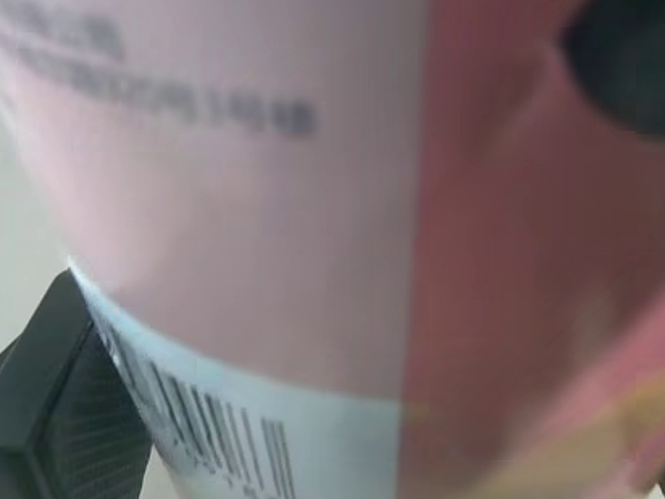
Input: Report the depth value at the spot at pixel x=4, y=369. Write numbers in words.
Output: six centimetres
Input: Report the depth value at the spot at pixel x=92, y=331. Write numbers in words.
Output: seven centimetres
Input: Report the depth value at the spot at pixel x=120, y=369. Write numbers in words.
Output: six centimetres
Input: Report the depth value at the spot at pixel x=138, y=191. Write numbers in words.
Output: five centimetres
